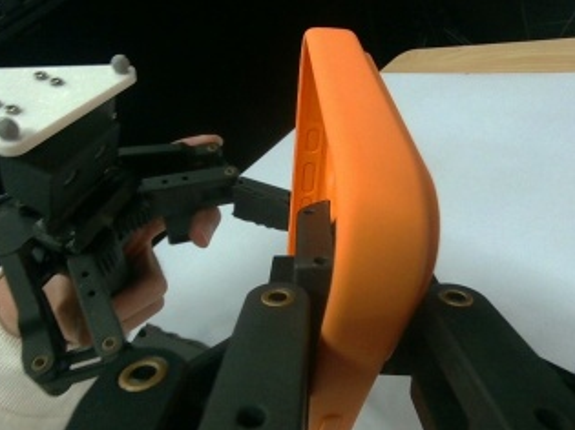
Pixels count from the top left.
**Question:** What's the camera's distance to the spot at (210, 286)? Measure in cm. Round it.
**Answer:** ~41 cm.

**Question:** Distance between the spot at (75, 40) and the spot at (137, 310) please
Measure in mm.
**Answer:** ~955 mm.

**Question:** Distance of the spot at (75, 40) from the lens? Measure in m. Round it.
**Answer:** ~0.95 m.

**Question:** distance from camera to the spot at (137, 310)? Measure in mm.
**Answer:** ~219 mm.

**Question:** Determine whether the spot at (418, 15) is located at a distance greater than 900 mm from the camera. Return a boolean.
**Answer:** True

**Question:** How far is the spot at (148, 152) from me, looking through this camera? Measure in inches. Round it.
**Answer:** ~8 in.

